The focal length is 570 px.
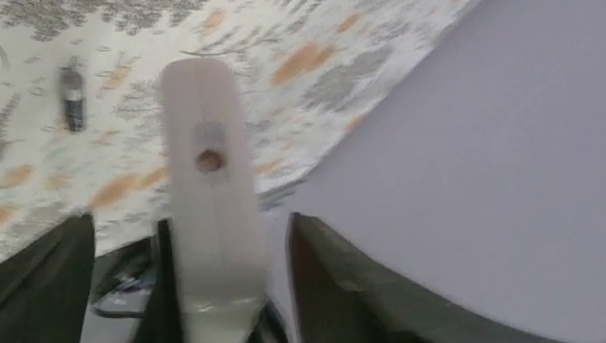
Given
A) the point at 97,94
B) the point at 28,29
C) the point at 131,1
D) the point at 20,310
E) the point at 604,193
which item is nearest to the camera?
the point at 20,310

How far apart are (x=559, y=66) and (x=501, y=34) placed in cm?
7.7

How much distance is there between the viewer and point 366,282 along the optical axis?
0.103 meters

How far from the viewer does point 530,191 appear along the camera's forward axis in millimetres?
780

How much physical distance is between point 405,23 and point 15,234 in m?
0.416

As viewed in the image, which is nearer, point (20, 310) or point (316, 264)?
point (20, 310)

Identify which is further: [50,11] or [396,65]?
[396,65]

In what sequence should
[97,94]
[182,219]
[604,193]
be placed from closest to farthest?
[182,219], [97,94], [604,193]

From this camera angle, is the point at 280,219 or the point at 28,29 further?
the point at 280,219

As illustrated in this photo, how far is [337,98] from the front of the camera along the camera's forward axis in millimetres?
635

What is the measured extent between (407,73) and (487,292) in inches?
12.42

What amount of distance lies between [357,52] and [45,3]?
1.236 feet

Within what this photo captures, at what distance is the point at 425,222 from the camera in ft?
2.769

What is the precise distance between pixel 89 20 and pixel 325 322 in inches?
6.91

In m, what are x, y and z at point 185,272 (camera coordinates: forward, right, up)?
(0.101, -0.021, -0.018)

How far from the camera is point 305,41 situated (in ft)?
1.405

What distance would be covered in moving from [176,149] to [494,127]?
73.1cm

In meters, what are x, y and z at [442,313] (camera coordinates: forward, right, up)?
(0.094, 0.021, -0.022)

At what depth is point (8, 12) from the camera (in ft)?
0.618

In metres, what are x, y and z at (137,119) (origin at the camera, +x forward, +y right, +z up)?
(0.332, -0.100, 0.032)

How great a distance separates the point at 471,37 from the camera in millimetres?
776

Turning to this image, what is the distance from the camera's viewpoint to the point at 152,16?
0.840 ft

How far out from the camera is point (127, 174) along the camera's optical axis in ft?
1.278
